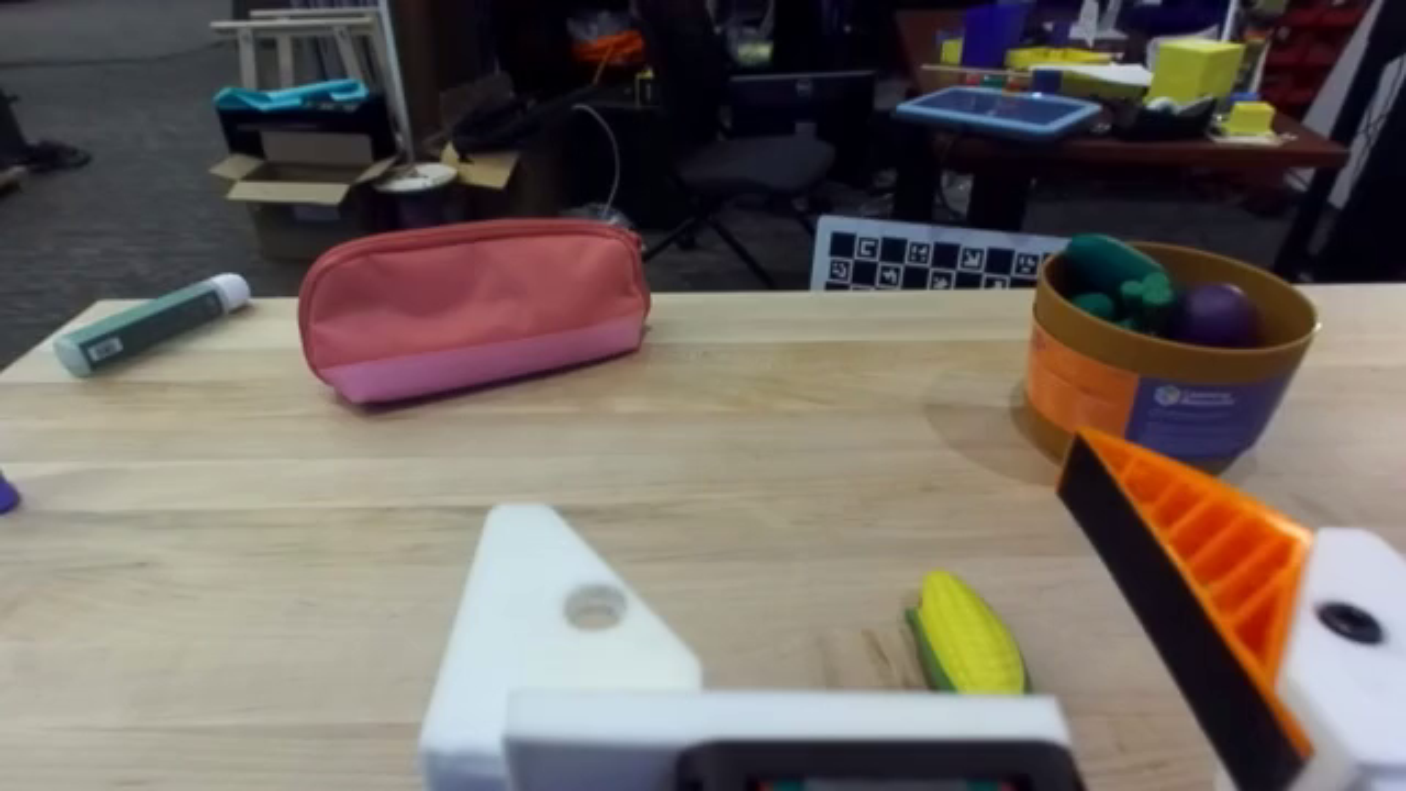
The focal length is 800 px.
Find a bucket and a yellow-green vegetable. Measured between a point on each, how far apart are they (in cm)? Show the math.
Bucket: at (1163, 361), depth ≈ 39.9 cm
Yellow-green vegetable: at (965, 633), depth ≈ 33.4 cm
Difference across the image ≈ 16.8 cm
Depth difference = 39.9 - 33.4 = 6.5 cm
Straight-line distance = sqrt(difference across the image^2 + depth difference^2) = sqrt(16.8^2 + 6.5^2) = 18.0 cm
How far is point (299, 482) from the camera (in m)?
0.466
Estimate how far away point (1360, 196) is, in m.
2.082
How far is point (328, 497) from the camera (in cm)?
45.5
